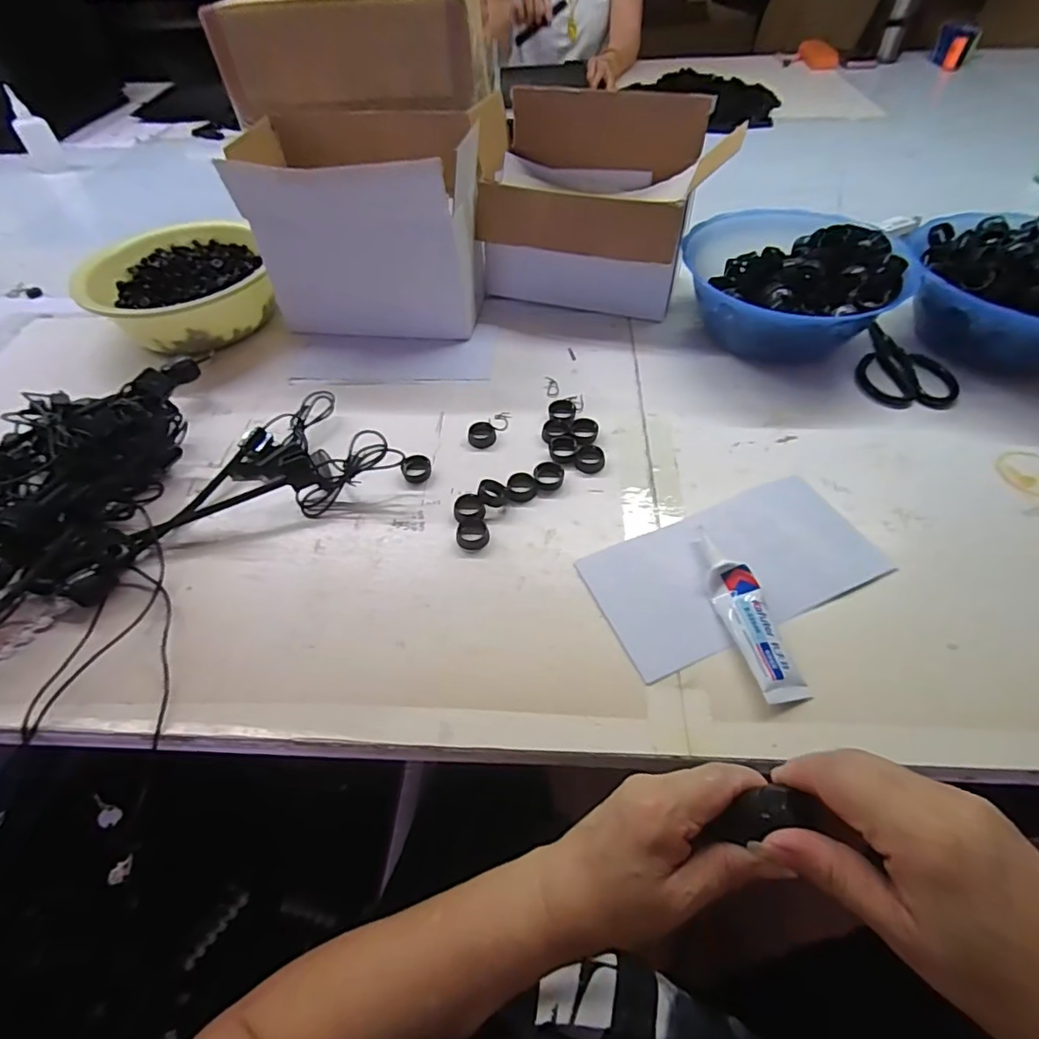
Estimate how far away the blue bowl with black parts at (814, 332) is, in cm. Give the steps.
Opposite edges: (691, 280), (919, 280)
Physical span ≈ 25.8 cm
Apparent span = 919 - 691 = 228 px
Focal length ≈ 540 px
Distance = focal length · physical span / apparent span = 540 · 25.8 / 228 = 61.1 cm
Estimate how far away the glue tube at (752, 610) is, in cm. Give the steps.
Opposite edges: (704, 533), (785, 704)
Physical span ≈ 14.4 cm
Apparent span = √((785 - 704)² + (704 - 533)²) = 189 px
Distance = focal length · physical span / apparent span = 540 · 14.4 / 189 = 41.1 cm
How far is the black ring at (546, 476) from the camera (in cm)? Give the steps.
Opposite edges: (533, 476), (564, 476)
Physical span ≈ 3.0 cm
Apparent span = 564 - 533 = 31 px
Distance = focal length · physical span / apparent span = 540 · 3.0 / 31 = 52.3 cm
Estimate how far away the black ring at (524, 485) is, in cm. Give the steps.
Opposite edges: (506, 487), (538, 487)
Physical span ≈ 3.0 cm
Apparent span = 538 - 506 = 32 px
Distance = focal length · physical span / apparent span = 540 · 3.0 / 32 = 50.6 cm
